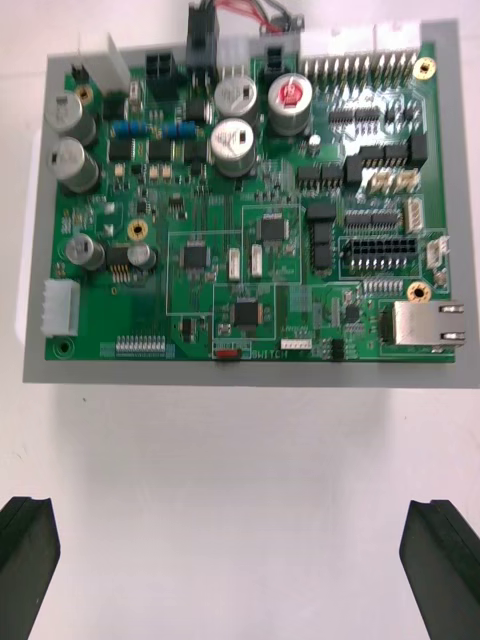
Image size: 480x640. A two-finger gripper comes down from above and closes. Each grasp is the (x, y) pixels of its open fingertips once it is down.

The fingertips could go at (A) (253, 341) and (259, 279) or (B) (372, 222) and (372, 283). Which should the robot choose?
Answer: B

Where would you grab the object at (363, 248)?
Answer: [[372, 224], [385, 280]]

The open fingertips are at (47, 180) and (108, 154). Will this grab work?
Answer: Yes

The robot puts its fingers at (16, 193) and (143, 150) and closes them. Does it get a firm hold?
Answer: Yes

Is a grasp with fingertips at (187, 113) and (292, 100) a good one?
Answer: No

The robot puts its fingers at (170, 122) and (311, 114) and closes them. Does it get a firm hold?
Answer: No

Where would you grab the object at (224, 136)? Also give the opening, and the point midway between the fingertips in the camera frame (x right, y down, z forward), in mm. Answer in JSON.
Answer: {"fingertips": [[232, 60], [245, 214]], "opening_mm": 74, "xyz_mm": [2, -82, 172]}

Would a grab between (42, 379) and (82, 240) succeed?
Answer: No

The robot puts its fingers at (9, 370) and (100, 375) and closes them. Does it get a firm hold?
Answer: No

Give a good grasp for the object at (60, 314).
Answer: [[29, 309], [101, 308]]

